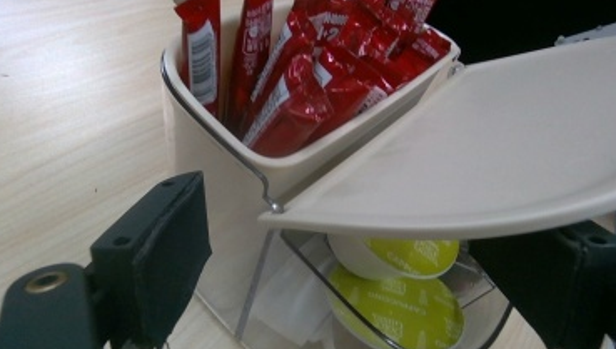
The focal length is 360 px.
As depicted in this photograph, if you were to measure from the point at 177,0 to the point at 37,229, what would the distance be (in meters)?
0.323

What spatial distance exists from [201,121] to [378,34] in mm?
98

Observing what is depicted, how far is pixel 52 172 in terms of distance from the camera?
0.772 ft

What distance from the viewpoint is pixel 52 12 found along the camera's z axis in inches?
13.63

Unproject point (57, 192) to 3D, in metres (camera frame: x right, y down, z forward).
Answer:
(-0.159, 0.012, 0.227)

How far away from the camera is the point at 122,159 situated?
0.843ft

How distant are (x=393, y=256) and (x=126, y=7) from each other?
40.5 centimetres

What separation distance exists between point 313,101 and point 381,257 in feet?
0.187

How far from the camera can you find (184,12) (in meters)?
0.110

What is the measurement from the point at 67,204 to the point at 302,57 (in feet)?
0.623

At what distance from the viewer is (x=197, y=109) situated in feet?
0.377

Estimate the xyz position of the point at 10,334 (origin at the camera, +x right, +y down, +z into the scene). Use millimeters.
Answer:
(-42, 23, 51)

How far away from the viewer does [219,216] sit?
13.6 cm

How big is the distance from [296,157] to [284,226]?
0.021 meters

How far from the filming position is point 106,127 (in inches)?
10.69

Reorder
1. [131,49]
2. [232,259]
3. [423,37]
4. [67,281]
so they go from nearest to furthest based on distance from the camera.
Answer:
1. [67,281]
2. [232,259]
3. [423,37]
4. [131,49]

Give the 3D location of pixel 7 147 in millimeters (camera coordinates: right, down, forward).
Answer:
(-201, -18, 238)

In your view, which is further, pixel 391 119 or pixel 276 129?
pixel 391 119

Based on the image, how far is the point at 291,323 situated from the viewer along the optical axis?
0.163 metres

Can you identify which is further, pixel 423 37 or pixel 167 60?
pixel 423 37

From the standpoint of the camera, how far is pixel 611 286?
2.36 inches

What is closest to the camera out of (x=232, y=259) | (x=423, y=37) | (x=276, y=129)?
(x=276, y=129)
